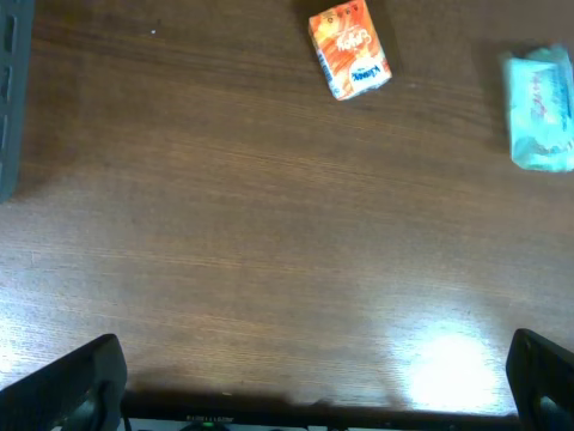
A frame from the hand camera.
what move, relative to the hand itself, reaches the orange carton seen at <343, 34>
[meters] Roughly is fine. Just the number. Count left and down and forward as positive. (-0.02, -0.07, 0.30)
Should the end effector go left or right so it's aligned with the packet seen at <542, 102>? right
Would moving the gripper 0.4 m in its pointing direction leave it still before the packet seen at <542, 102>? no
